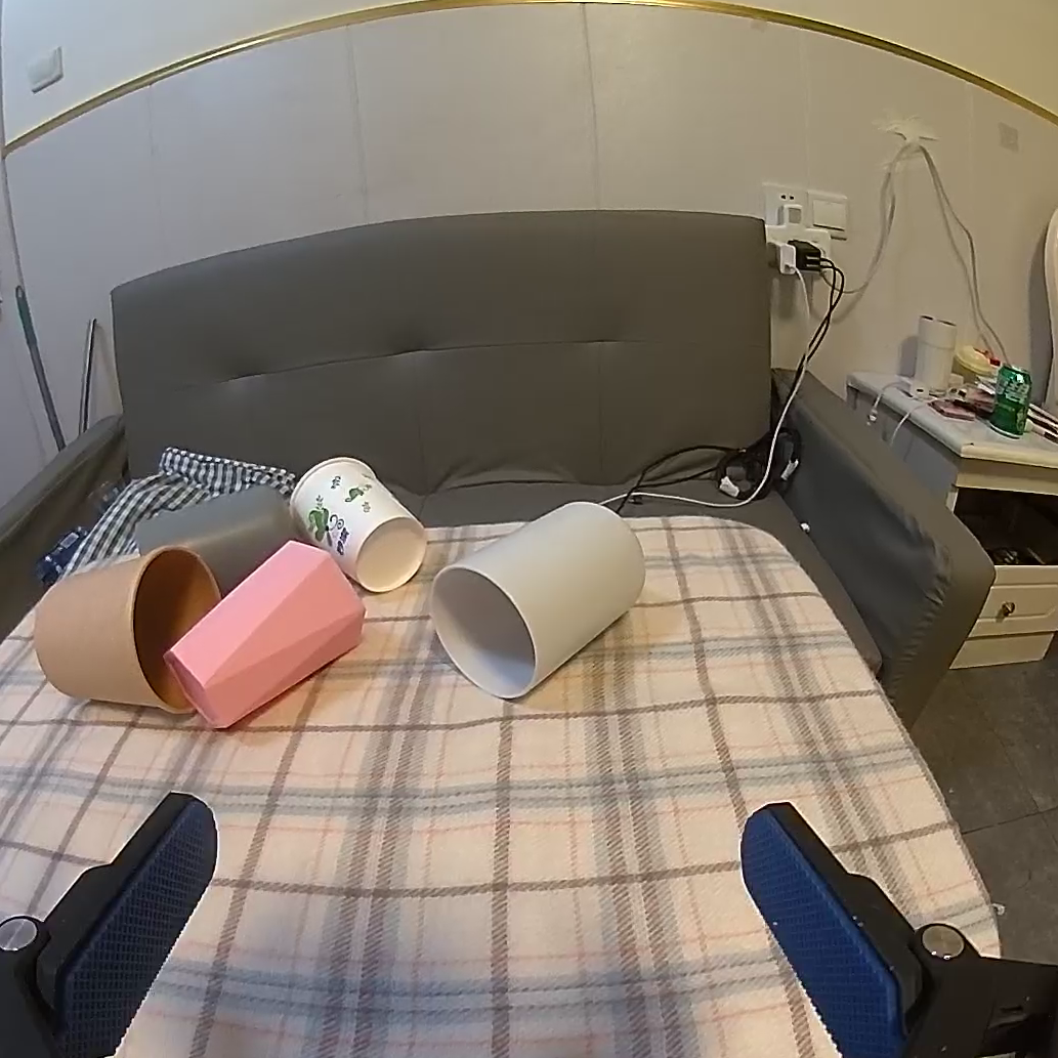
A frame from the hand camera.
(1) Quick check: width of the plain white cup at <535, 598>? Report lengths in cm. Round it. Say it as you would aloud.
Solution: Seven centimetres.
(2) Pick the nearer of the grey cup at <222, 537> and the brown paper cup at <94, 629>.
Solution: The brown paper cup.
(3) What is the true length of the plain white cup at <535, 598>, not its size in pixels? Report lengths in cm. Round it. Say it as you would aloud.
Solution: Twelve centimetres.
(4) From this vantage point, how far off is the white flower-printed cup at <355, 521>? Report lengths in cm. Round it. Say it as you would aloud.
Solution: Thirty-eight centimetres.
(5) What's farther from the viewpoint: the plaid-covered table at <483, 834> or the pink faceted cup at <268, 634>?
Solution: The pink faceted cup.
(6) If I'm looking through this camera, how far away is the plain white cup at <535, 598>? Report lengths in cm. Round it. Say it as you would aloud.
Solution: Twenty-eight centimetres.
